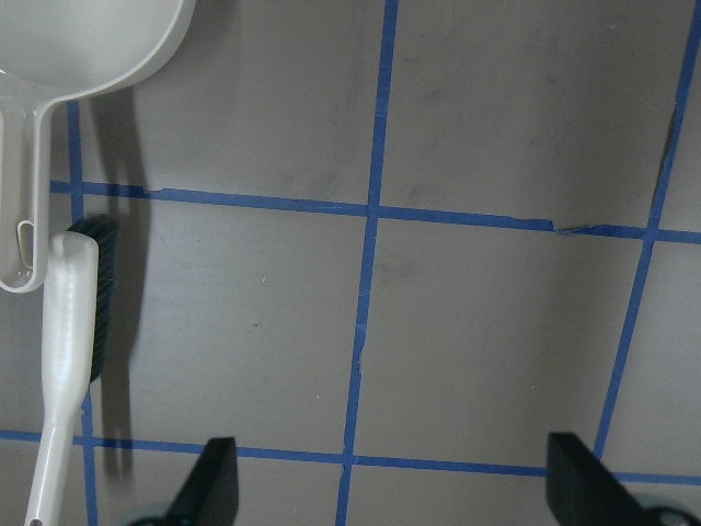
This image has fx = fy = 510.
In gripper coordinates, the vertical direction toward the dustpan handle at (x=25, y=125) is up.
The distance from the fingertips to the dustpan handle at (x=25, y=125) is 0.325 metres.
